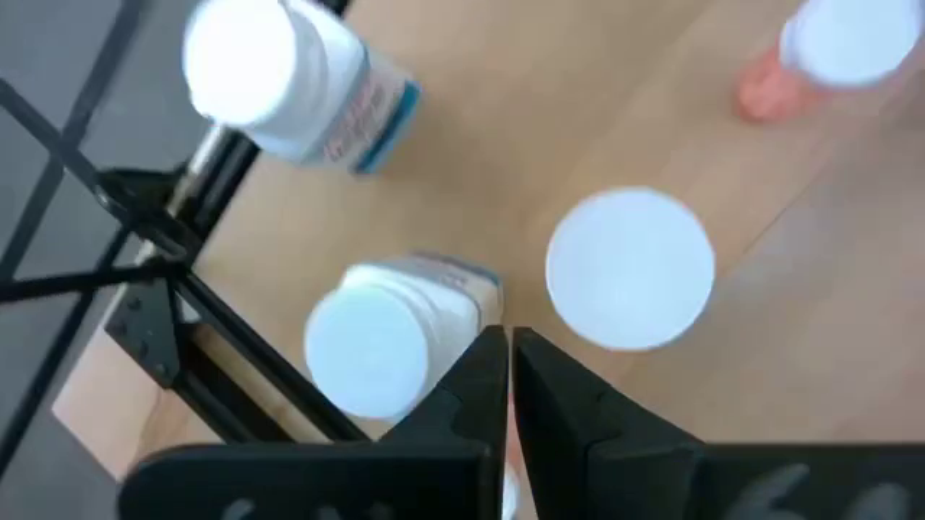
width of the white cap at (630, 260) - 0.044 m
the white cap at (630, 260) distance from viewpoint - 0.128 m
